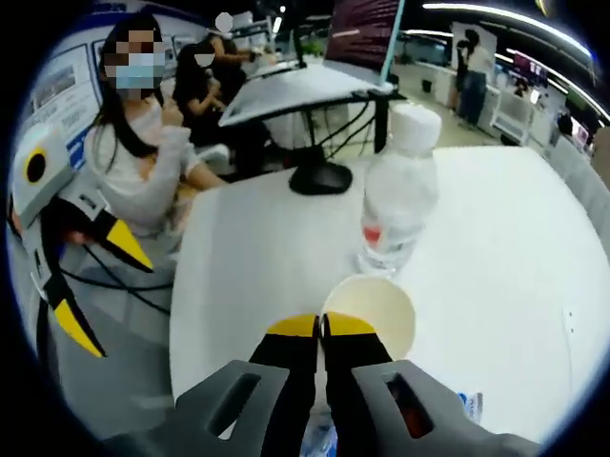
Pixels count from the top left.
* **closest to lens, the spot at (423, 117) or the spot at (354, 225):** The spot at (423, 117)
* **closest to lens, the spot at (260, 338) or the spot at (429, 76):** The spot at (260, 338)
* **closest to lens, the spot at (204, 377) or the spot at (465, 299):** The spot at (204, 377)
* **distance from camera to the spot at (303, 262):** 236 millimeters
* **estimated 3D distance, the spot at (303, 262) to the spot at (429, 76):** 4326 millimeters
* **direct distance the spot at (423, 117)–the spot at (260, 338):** 231 millimeters
